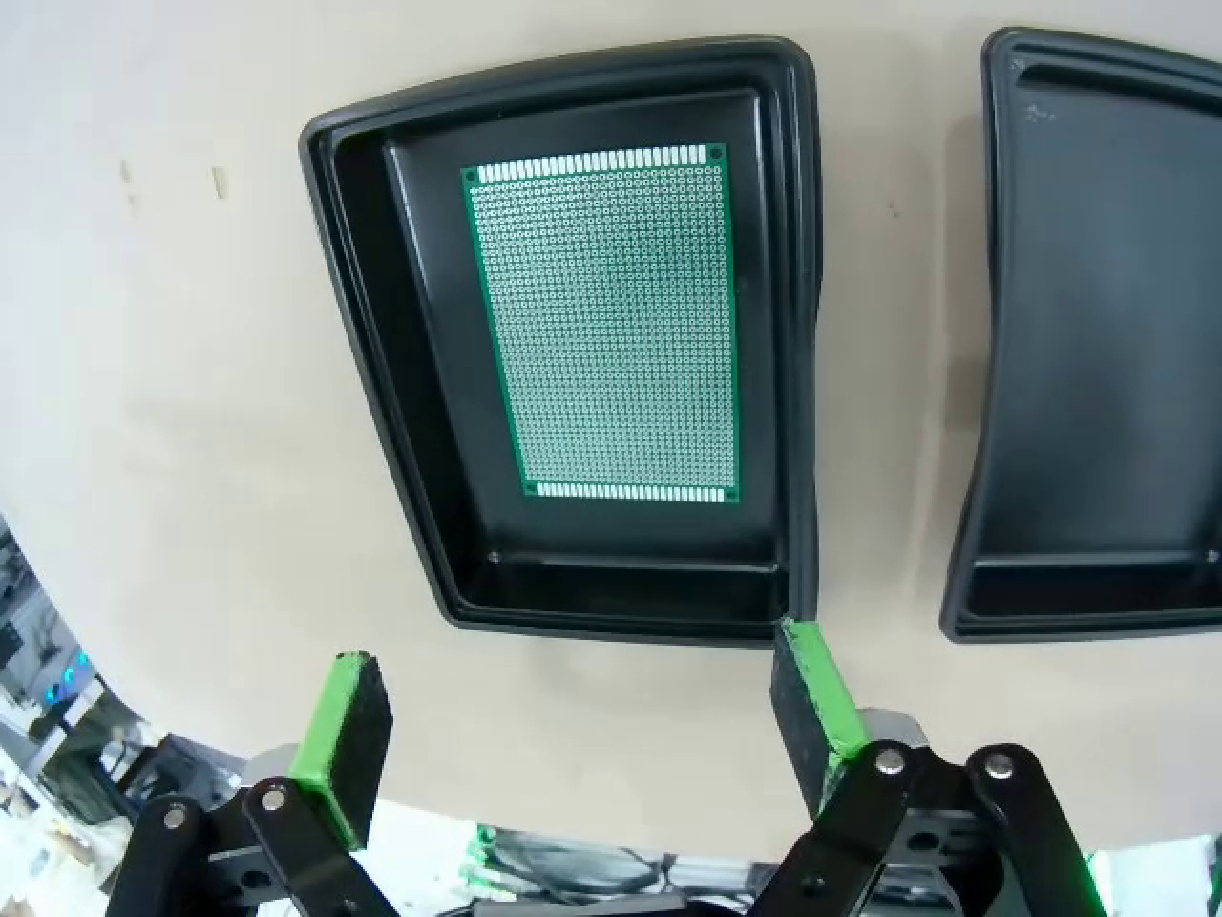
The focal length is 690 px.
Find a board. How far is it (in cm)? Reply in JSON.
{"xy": [611, 325], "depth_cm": 21.2}
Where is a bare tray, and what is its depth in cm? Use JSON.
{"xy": [1108, 325], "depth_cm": 17.0}
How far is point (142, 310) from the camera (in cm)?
25.0
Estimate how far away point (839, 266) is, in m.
0.186
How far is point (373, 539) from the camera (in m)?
0.289
